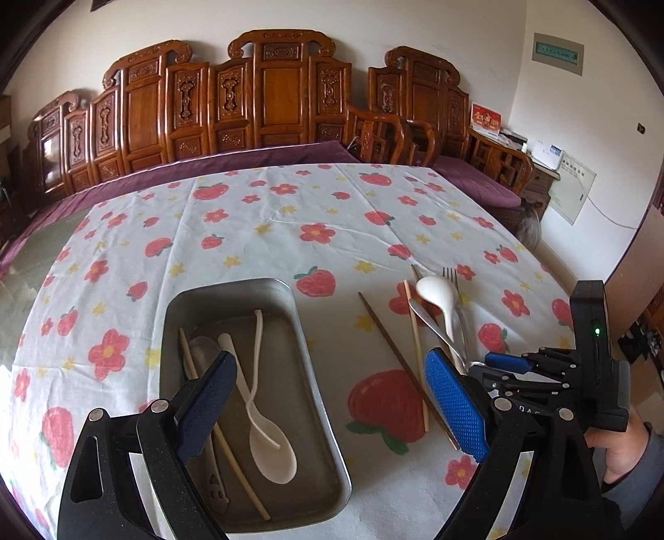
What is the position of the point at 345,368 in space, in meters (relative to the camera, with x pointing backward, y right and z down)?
(-0.238, 0.014, 0.083)

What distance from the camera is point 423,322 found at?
285mm

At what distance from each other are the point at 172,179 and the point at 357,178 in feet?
2.39

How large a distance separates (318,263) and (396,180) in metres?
0.38

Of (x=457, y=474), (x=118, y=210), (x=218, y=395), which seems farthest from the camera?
(x=118, y=210)

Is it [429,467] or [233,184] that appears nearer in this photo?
[429,467]

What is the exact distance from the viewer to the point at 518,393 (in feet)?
0.52

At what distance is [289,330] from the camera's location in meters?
0.26

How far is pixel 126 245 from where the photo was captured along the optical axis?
0.34 m

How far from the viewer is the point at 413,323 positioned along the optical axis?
281 mm

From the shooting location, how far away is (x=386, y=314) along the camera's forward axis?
29.0 centimetres

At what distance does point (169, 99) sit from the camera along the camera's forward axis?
79.2 centimetres

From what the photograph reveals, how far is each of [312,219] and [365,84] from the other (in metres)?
1.18

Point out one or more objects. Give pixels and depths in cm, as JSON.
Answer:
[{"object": "white plastic spoon", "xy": [270, 449], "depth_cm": 16.0}, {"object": "steel tray", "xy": [282, 346], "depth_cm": 24.8}, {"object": "metal spoon", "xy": [203, 349], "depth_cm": 21.4}, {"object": "pale chopstick", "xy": [229, 452], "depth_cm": 16.1}]

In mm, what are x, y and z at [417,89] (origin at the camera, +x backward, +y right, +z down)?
(-1076, 487, -1093)

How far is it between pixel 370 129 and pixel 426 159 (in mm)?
276

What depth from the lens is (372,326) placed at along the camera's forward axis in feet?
0.91
